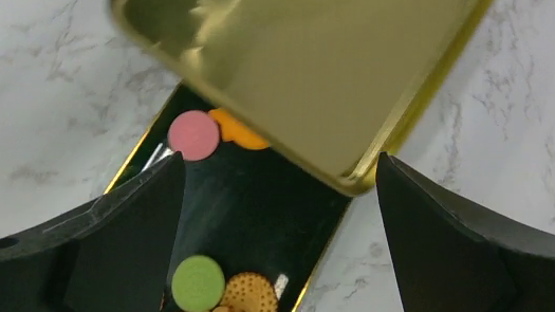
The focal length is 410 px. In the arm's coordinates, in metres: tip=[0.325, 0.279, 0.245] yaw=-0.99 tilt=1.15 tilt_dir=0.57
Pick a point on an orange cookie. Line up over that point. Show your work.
Orange cookie: pixel (248, 293)
Where the gripper would land: (273, 204)
Gap right in the image ~ -0.020 m
Gap up in the image ~ -0.072 m
Image right, in the arm's axes = (cos(yaw), sin(yaw)) = (cos(-0.99), sin(-0.99)) = (0.549, -0.836)
Image up, in the arm's axes = (-sin(yaw), cos(yaw)) = (0.836, 0.549)
Move = gap right * image right + gap up * image up = -0.020 * (0.549, -0.836) + (-0.072) * (0.836, 0.549) = (-0.071, -0.023) m
Goal = tip + move = (0.325, 0.279) + (-0.071, -0.023) = (0.254, 0.256) m
Distance to move = sqrt((-0.071)**2 + (-0.023)**2) = 0.075 m
Lined up before the move (within 0.02 m)? 0.075 >= 0.02, so no
